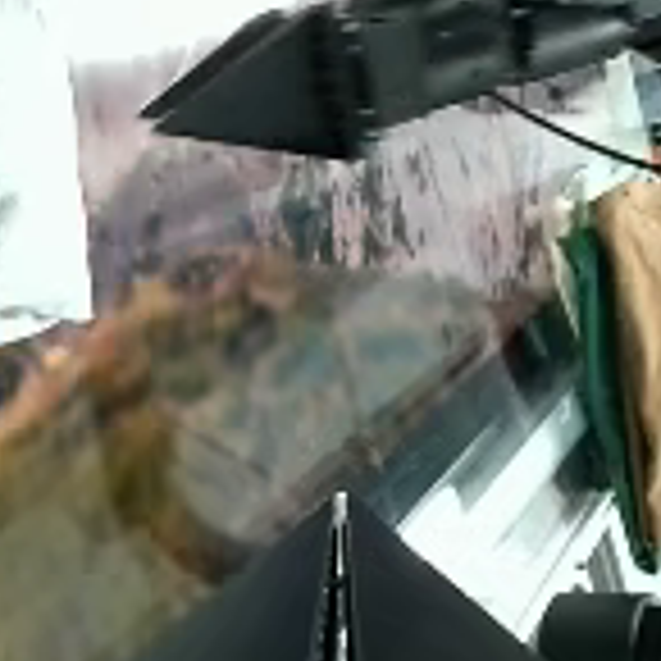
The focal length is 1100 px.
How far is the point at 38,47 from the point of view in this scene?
0.476 m

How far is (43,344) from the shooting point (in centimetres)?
46.6

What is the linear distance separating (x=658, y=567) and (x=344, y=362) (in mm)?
469

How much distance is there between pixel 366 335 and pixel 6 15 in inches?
12.12

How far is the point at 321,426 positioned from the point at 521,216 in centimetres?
32.6

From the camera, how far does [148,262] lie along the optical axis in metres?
0.532

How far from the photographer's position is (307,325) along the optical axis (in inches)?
25.20

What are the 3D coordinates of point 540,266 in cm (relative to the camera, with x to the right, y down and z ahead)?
(17.2, -5.2, 90.2)

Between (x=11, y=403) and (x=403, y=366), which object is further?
(x=403, y=366)

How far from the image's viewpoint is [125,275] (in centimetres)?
51.7

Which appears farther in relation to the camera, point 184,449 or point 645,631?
point 645,631

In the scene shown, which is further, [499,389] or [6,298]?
[499,389]

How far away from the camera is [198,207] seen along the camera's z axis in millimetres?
568

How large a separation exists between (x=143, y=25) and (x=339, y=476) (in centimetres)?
27.6

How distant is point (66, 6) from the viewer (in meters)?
0.493

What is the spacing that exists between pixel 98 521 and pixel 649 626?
0.432 m

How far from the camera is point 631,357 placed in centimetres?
90.9

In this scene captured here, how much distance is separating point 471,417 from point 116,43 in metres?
0.386

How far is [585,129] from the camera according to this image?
3.262 ft

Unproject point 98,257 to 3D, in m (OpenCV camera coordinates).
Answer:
(-0.106, -0.033, 0.503)

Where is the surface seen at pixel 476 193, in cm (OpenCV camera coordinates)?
(10.9, -10.3, 82.6)
